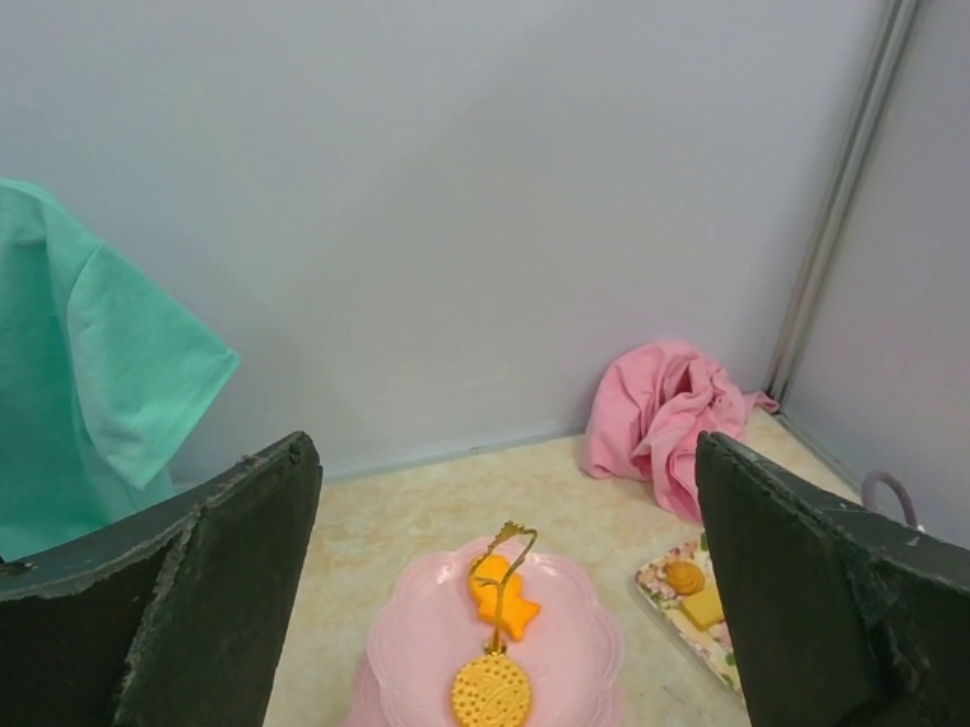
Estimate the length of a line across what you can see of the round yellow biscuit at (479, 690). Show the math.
True size ~ 4.5 cm
Edges: (452, 690), (529, 690)
Size in the image = 529 - 452 = 77 px
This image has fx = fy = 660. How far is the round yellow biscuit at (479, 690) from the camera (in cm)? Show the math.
Depth = focal length * true size / size in the image = 660 * 4.5 / 77 = 38.6 cm
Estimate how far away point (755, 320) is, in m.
0.96
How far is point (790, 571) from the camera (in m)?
0.10
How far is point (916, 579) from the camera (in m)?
0.07
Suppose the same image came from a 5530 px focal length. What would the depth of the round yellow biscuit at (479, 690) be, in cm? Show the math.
Depth = focal length * true size / size in the image = 5530 * 4.5 / 77 = 323.2 cm
